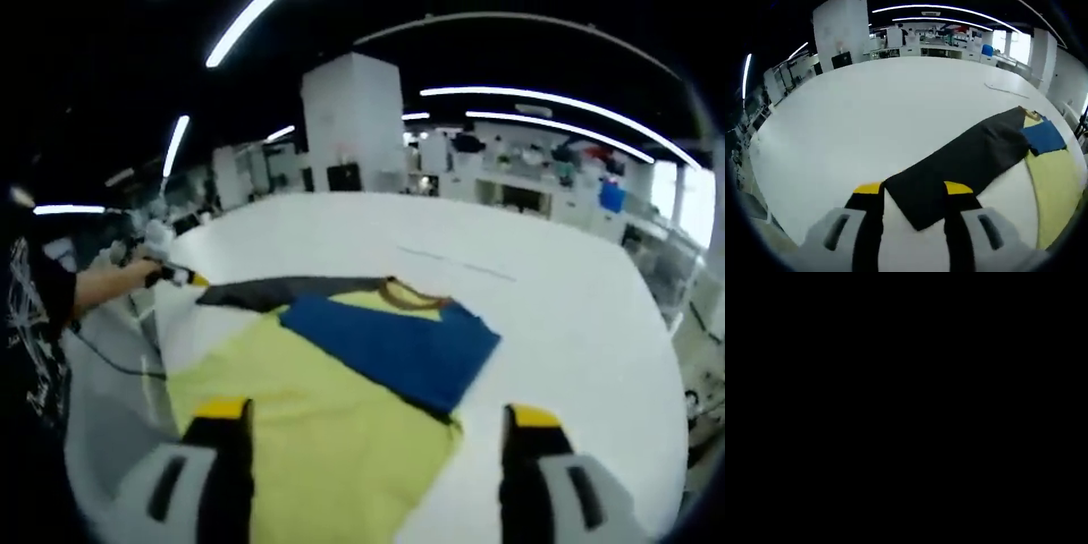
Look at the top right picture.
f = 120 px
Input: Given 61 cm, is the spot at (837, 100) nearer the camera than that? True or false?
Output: True.
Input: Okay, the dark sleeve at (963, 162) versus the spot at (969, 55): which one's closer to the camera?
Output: The dark sleeve at (963, 162).
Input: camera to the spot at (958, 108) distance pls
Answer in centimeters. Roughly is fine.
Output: 29 cm.
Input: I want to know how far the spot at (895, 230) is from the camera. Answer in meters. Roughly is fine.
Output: 0.11 m.
